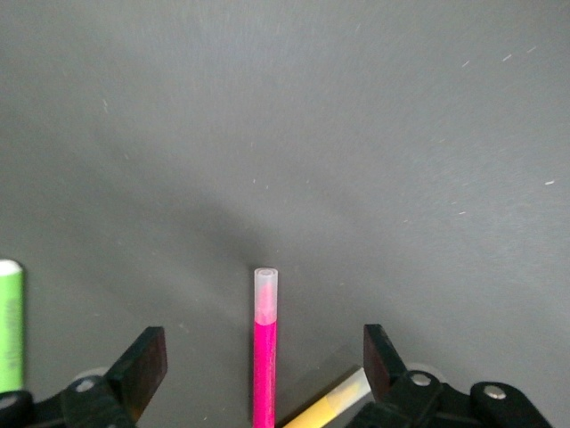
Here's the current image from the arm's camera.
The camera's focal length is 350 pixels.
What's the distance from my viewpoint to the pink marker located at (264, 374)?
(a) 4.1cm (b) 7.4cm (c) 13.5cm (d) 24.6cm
d
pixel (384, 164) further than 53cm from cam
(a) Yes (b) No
b
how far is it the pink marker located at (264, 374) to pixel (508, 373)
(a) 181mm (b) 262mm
a
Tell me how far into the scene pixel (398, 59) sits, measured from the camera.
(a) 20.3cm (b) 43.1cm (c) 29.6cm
a
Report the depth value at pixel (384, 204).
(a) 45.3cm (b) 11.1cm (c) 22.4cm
c
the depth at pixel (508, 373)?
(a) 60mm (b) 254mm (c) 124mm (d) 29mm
b
